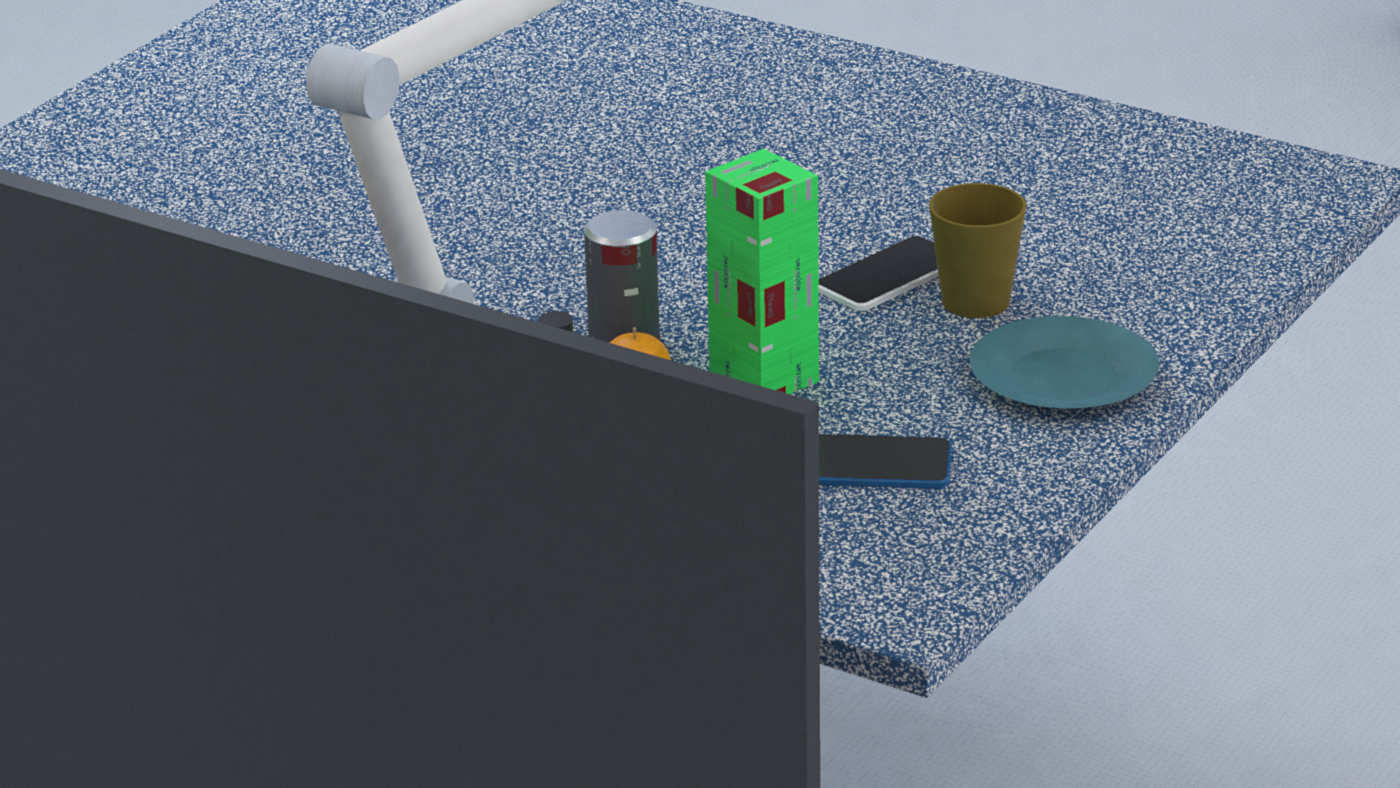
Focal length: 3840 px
Operator: Range to the cup near (976, 246), in metres? Return JSON.
Robot: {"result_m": 3.51}
Operator: Range to the can near (621, 275), in metres? Return JSON.
Robot: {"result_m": 3.46}
Operator: Range to the phone near (884, 461), in metres? Return JSON.
Robot: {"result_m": 3.32}
Operator: Range to the surface at (1060, 339), in metres? Return JSON.
Robot: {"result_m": 3.51}
Operator: Range to the surface at (1118, 239), in metres? Return JSON.
Robot: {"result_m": 3.69}
Operator: Range to the surface at (185, 718), in metres? Return JSON.
Robot: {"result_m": 3.25}
Operator: Relative to the camera, is the surface at (1163, 467) nearer than the surface at (1007, 287)? Return JSON.
Robot: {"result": false}
Operator: Who's closer to the camera, the surface at (851, 470) or the surface at (1012, 65)? Return JSON.
Robot: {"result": "surface at (851, 470)"}
